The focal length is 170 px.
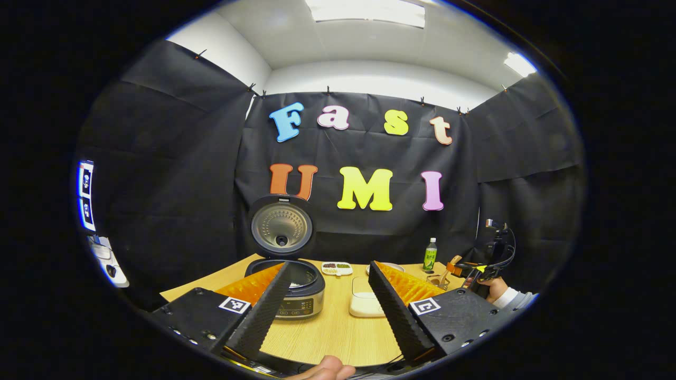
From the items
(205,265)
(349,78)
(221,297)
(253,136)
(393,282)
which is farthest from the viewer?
(349,78)

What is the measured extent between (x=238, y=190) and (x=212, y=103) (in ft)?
2.367

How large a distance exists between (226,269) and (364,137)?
1.133 meters

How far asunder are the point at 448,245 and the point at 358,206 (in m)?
0.649

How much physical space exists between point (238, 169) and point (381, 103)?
116.8cm

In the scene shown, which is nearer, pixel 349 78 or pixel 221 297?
pixel 221 297

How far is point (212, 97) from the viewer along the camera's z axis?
699 mm

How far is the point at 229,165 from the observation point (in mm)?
946

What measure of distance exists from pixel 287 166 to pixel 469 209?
1.219 meters

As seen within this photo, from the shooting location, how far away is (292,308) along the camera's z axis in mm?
284

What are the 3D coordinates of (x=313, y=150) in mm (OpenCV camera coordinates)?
(-145, -296, 1031)

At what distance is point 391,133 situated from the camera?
3.386ft

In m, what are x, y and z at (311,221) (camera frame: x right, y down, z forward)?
(-0.075, 0.103, 0.494)

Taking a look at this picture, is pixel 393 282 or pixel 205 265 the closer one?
pixel 393 282

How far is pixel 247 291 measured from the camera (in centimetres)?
8.4

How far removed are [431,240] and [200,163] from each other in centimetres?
134.2

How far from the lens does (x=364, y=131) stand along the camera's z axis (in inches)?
40.91

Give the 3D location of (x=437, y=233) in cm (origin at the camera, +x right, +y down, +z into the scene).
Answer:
(62.9, 29.3, 89.1)

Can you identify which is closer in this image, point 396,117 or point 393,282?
point 393,282

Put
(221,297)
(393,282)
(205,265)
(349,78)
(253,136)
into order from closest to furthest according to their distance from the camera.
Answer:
(221,297)
(393,282)
(205,265)
(253,136)
(349,78)

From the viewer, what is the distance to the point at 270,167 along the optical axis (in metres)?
1.021

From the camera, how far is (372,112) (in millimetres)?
1060

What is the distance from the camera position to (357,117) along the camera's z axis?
1057 mm
